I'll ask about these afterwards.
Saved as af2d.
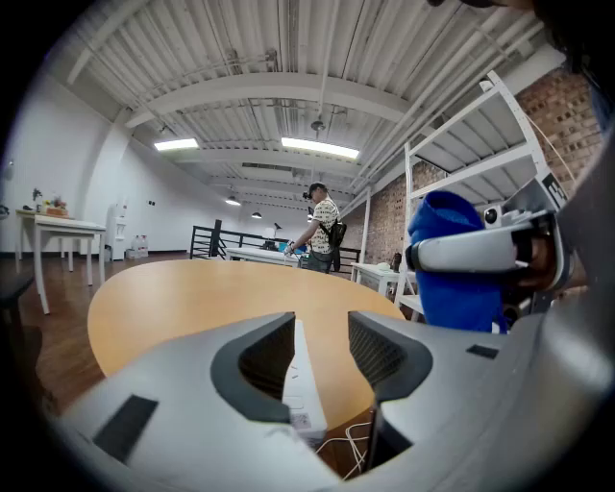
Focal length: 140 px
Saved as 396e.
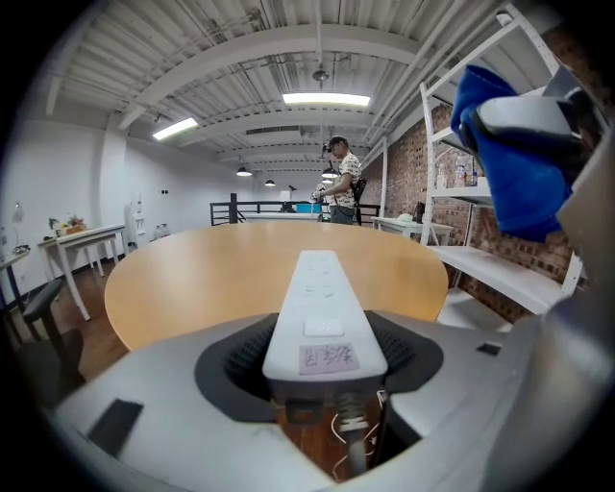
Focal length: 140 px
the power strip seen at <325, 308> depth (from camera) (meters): 0.1
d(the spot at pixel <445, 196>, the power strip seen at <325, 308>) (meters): 1.1
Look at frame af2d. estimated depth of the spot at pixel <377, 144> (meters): 2.1
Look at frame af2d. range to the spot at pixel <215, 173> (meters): 3.6
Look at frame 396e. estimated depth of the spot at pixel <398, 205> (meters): 2.6
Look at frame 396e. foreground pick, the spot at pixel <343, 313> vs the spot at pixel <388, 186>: spot at pixel <343, 313>
